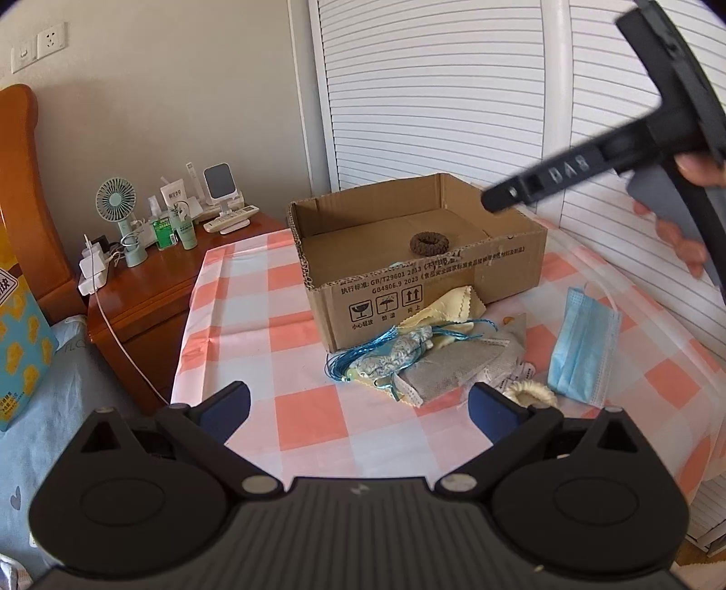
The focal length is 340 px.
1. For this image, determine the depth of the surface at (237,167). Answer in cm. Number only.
92.6
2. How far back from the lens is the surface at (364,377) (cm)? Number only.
26.2
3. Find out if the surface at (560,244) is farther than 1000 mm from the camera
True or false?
false
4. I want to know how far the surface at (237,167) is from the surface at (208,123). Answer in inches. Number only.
6.8
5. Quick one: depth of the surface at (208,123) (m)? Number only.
0.801
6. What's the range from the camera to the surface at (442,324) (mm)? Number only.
304
